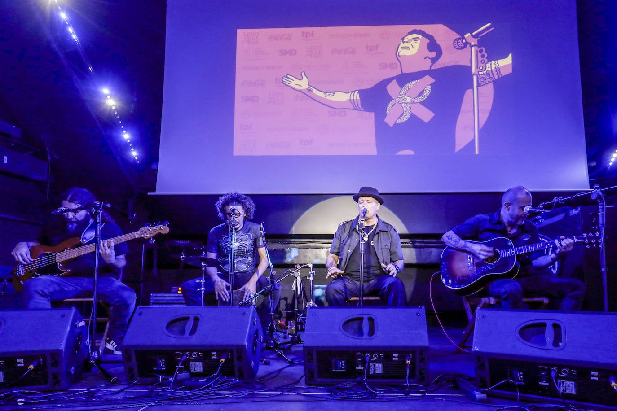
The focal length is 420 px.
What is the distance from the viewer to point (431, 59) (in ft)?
15.9

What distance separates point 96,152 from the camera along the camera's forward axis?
511 cm

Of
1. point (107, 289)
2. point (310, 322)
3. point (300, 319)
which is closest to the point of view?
point (310, 322)

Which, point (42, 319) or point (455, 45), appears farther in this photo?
point (455, 45)

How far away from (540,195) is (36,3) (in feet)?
17.8

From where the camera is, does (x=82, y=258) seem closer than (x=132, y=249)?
Yes

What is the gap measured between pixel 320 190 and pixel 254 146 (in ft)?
3.05

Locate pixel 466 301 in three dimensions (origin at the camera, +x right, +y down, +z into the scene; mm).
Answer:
(1278, 780, 3434)

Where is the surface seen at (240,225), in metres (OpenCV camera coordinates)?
(-0.66, 0.20, 4.14)

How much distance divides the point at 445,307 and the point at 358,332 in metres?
2.97

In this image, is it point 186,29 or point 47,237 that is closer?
point 47,237

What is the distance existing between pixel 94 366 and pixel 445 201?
3892mm

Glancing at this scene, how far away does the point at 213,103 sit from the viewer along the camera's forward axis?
505 cm

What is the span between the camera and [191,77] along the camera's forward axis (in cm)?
507

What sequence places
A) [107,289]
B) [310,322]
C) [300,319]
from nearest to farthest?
[310,322]
[107,289]
[300,319]

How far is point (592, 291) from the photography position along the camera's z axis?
14.1 feet

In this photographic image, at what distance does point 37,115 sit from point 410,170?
4.13 m

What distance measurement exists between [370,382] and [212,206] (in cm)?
334

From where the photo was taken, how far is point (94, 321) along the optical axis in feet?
9.11

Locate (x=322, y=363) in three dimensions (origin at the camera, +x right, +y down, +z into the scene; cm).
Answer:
(8, 88, 237)

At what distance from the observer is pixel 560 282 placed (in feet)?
11.3

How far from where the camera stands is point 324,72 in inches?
194

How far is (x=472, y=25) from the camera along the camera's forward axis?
15.9 feet
